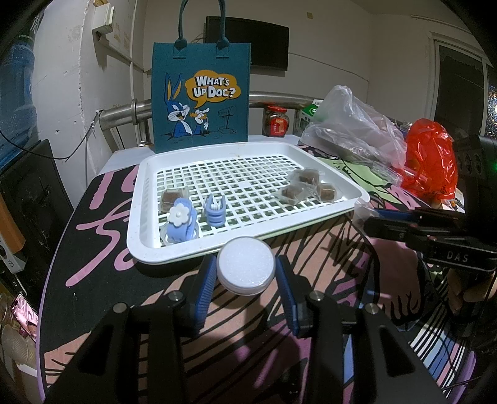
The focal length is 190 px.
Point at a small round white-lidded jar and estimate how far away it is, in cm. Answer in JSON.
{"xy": [245, 269], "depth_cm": 11.4}
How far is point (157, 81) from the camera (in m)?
0.341
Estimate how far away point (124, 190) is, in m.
0.282
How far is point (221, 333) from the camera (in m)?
0.127
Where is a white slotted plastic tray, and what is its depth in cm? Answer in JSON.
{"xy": [139, 224], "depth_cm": 17.1}
